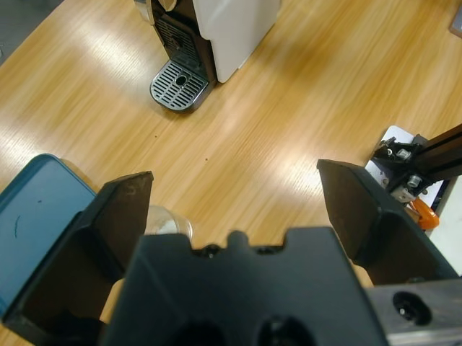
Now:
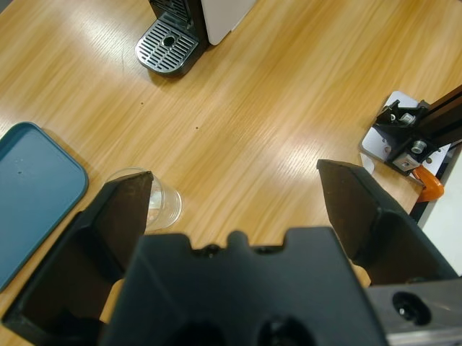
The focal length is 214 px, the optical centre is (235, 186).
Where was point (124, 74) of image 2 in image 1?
[139, 109]
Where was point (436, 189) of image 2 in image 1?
[431, 220]
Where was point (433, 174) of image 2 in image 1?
[428, 205]
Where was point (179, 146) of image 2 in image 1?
[190, 177]
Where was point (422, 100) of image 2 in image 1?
[418, 134]
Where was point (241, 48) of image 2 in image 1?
[247, 85]
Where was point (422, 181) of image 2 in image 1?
[418, 211]
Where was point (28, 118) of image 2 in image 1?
[48, 149]
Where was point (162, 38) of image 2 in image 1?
[175, 77]
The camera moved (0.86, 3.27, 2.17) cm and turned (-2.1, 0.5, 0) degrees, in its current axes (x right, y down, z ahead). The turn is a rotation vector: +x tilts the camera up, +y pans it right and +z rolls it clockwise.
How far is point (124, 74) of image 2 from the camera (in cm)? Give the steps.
Same point in image 1: (139, 109)
Lens distortion: small
Corrected for the turn = (139, 109) rotated by (2.1, -0.5, 0) degrees = (135, 100)
Disparity in y = 100 - 74 = 26 px
Pixels from centre = 100 - 186 = -86 px
Depth = (focal length * move down - pixels from centre * move ahead) / disparity = (214 * 3.27 - (-86) * 2.17) / 26 = (699.78 - (-186.62)) / 26 = 886.4 / 26 = 34.1 cm
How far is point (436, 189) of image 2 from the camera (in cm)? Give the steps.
Same point in image 1: (431, 220)
Lens distortion: small
Corrected for the turn = (431, 220) rotated by (2.1, -0.5, 0) degrees = (427, 212)
Disparity in y = 212 - 189 = 23 px
Pixels from centre = 212 - 186 = 26 px
Depth = (focal length * move down - pixels from centre * move ahead) / disparity = (214 * 3.27 - 26 * 2.17) / 23 = (699.78 - 56.42) / 23 = 643.36 / 23 = 28.0 cm
